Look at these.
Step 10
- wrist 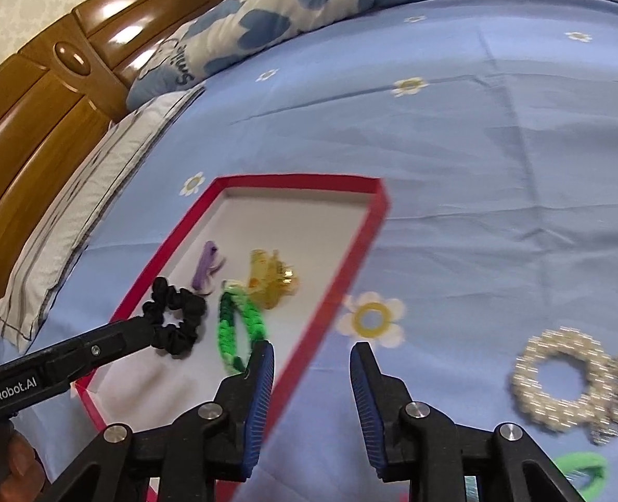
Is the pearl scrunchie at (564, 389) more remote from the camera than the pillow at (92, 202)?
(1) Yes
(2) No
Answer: 2
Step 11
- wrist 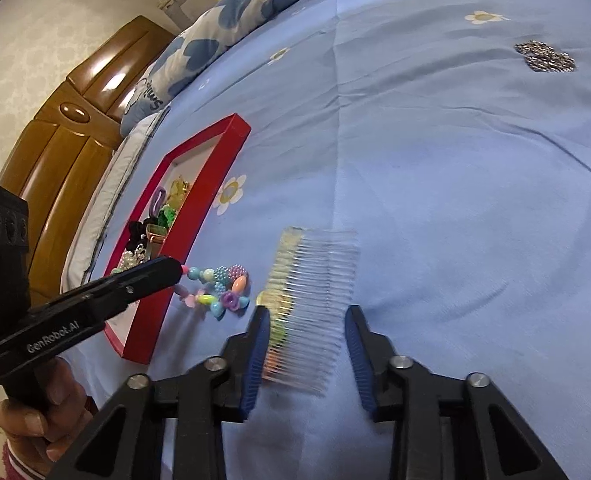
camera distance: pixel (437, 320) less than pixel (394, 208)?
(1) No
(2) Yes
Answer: 2
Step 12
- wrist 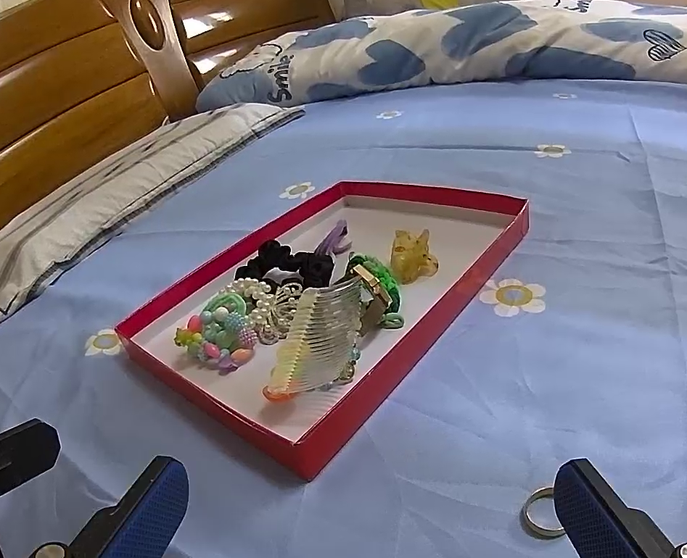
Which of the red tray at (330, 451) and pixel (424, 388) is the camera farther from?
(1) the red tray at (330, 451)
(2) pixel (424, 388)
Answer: 2
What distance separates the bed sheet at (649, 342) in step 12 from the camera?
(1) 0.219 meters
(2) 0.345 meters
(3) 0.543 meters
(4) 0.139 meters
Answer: 1
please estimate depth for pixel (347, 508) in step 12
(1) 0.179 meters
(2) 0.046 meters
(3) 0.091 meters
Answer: 1
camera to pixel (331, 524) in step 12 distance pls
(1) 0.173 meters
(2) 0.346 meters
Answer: 1
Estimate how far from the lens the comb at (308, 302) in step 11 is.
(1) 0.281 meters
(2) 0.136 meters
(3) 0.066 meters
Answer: 2
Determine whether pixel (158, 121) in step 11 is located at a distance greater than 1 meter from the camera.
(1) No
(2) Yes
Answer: 1
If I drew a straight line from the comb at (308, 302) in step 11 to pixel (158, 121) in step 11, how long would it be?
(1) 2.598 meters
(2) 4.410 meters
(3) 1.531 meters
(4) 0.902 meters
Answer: 4
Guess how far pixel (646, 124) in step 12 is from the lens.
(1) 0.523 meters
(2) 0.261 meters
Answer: 1
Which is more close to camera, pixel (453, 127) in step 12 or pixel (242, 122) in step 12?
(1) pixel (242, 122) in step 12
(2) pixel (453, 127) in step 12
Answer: 2
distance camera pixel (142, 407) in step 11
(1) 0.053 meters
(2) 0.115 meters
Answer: 1
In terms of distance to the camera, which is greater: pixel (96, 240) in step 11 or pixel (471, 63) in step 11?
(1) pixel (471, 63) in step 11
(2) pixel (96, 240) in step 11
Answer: 2
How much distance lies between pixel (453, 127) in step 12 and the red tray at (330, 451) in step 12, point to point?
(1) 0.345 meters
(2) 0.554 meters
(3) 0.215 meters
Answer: 2
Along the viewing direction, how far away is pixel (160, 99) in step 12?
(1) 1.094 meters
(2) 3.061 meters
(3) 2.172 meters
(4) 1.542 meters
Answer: 1
